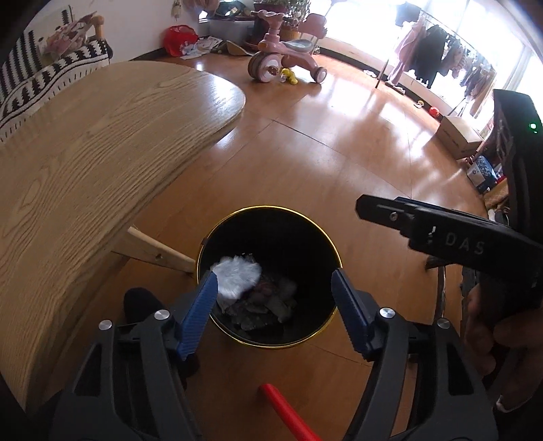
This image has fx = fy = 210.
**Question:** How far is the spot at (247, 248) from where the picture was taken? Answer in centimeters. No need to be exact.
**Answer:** 50 centimeters

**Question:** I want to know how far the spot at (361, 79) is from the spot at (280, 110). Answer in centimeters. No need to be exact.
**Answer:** 167 centimeters

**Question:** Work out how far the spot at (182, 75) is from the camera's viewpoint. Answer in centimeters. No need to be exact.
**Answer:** 25 centimeters

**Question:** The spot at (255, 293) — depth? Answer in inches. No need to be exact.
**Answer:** 20 inches

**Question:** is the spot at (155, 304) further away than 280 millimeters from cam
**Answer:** Yep

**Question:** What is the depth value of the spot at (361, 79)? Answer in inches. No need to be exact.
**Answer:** 74 inches

